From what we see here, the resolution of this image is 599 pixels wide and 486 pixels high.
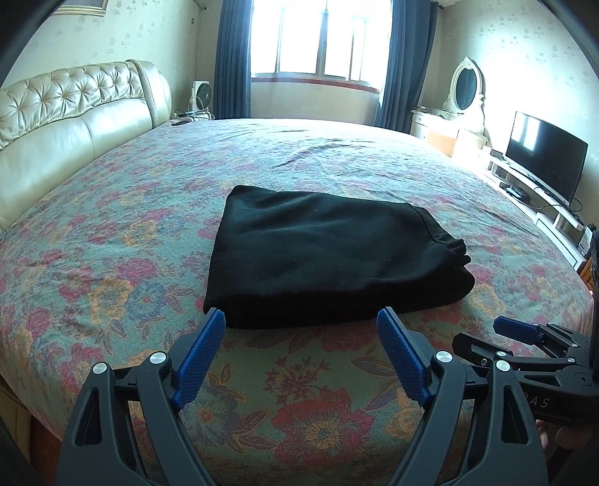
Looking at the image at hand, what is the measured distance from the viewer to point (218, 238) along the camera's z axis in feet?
0.733

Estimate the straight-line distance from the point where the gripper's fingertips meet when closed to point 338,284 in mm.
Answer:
56

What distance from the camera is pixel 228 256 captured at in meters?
0.199

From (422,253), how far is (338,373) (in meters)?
0.146

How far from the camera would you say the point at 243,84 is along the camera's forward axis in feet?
6.906

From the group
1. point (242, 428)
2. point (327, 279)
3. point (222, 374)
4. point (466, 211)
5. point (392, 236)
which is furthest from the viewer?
point (466, 211)

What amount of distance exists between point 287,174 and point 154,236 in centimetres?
30.3

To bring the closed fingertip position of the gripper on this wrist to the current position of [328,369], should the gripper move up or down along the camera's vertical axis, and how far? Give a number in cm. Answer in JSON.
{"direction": "down", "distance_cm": 5.6}

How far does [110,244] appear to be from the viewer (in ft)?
0.822

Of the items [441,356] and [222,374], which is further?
[222,374]

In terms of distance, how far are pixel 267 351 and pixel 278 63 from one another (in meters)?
3.165

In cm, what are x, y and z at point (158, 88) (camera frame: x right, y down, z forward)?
(-97.1, -110.3, 103.2)

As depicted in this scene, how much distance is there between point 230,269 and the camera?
187mm

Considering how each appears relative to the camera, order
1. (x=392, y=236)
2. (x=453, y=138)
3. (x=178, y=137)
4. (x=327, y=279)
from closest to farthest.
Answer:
(x=327, y=279) < (x=392, y=236) < (x=178, y=137) < (x=453, y=138)

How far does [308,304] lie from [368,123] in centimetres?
315.5

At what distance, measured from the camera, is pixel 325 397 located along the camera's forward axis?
5.52 inches

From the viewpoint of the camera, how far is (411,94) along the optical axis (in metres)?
2.217

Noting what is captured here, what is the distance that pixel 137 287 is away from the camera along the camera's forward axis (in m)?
0.199

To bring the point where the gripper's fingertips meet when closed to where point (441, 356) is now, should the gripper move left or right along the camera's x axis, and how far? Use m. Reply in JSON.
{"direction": "right", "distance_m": 0.055}

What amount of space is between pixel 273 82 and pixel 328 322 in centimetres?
301.1

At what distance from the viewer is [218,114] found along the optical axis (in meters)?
2.301

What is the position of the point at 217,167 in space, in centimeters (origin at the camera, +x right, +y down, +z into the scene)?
(-20.6, -20.6, 51.2)

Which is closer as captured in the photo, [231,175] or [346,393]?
[346,393]

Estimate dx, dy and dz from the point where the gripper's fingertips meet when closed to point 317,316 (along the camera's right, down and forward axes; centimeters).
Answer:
(1.3, 1.8, 4.9)

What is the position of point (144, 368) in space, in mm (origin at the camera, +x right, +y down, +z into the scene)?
(-58, 43, 62)

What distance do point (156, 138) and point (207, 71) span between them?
201.8 cm

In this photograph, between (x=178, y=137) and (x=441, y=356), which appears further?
(x=178, y=137)
